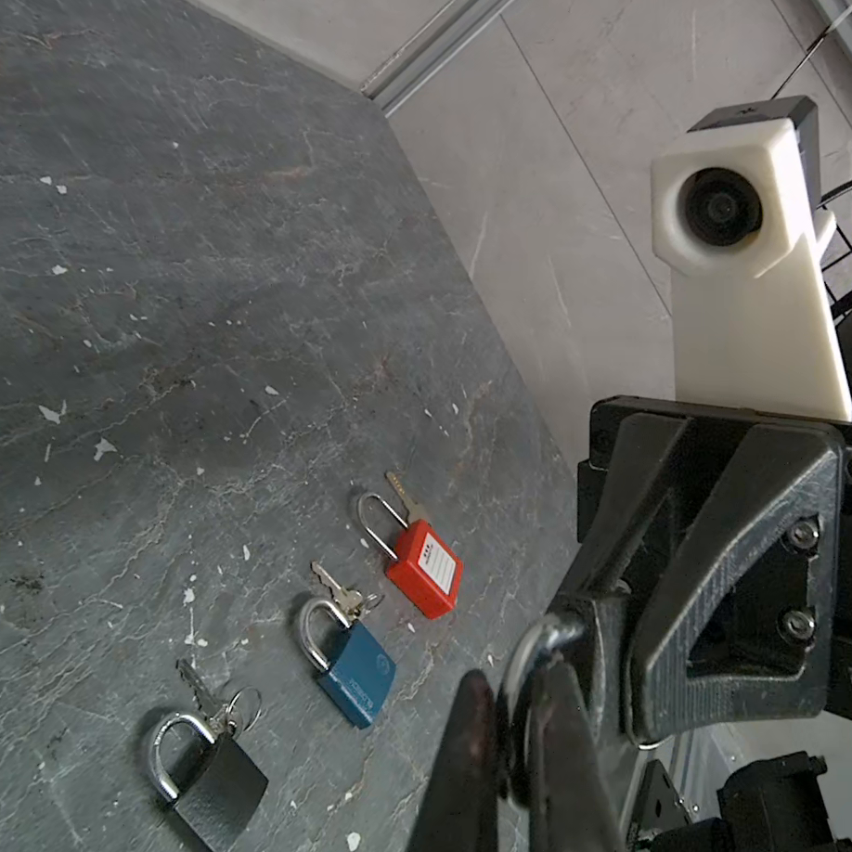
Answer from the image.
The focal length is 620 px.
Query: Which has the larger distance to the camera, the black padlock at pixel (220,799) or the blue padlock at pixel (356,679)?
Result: blue padlock
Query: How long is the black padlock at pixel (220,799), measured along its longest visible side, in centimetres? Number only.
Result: 5.1
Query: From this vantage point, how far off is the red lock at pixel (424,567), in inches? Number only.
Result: 15.5
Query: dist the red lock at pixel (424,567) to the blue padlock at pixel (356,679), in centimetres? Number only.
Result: 8.5
